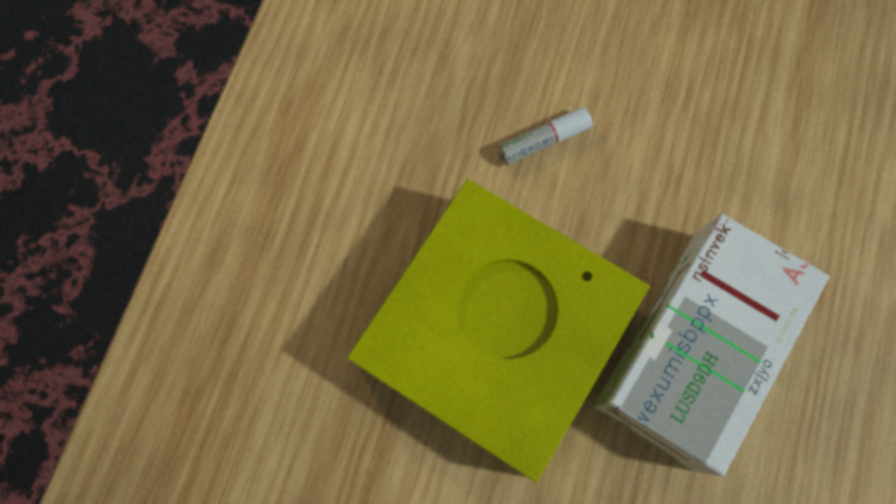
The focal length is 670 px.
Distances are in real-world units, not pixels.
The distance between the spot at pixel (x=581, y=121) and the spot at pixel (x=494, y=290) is 0.095 m.
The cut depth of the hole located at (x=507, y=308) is 0.004 m.
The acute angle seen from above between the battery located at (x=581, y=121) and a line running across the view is 26°.
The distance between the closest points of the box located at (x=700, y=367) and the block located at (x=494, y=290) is 0.008 m.
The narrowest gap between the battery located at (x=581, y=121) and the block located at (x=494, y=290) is 0.024 m.
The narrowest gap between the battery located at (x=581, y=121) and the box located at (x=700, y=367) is 0.068 m.
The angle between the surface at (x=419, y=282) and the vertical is 90°.
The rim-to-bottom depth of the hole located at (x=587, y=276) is 0.004 m.
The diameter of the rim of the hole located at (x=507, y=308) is 0.040 m.
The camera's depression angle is 75°.
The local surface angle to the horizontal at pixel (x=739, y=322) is 0°.
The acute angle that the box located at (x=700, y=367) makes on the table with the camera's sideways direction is 57°.
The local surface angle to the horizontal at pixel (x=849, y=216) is 0°.
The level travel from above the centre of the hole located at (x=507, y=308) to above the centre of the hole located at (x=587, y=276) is 0.034 m.
